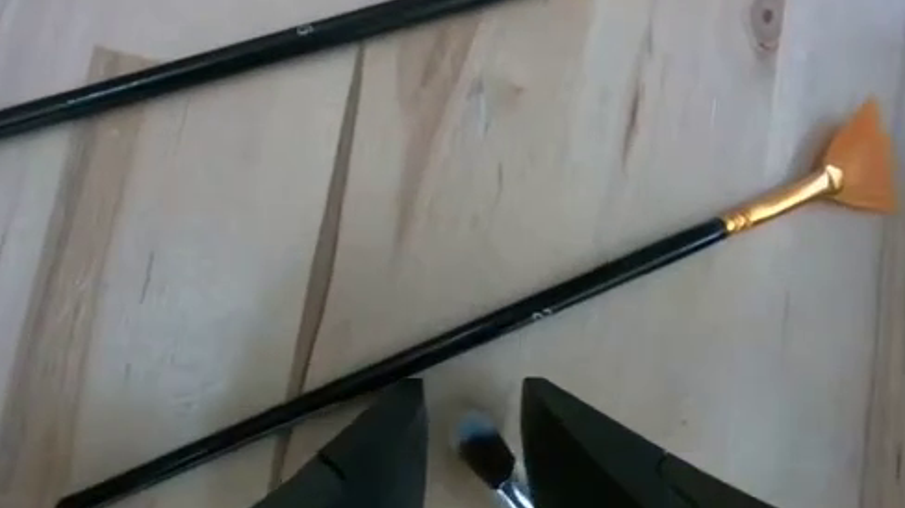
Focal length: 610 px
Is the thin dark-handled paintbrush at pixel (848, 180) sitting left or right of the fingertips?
right

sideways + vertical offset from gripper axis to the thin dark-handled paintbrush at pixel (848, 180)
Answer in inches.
2.8 inches to the right, then 1.5 inches up

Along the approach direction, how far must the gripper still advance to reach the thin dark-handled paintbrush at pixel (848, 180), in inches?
0.8 inches

